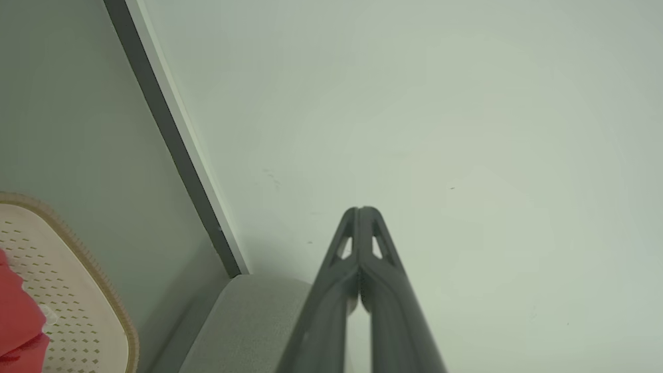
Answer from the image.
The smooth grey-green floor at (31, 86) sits 0.465 meters from the camera.
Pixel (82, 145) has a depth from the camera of 0.534 meters.
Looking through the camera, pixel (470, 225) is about 0.680 meters away.
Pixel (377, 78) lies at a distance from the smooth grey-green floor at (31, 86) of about 0.512 meters.
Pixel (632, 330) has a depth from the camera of 0.720 meters.
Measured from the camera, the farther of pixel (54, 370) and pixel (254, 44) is pixel (254, 44).
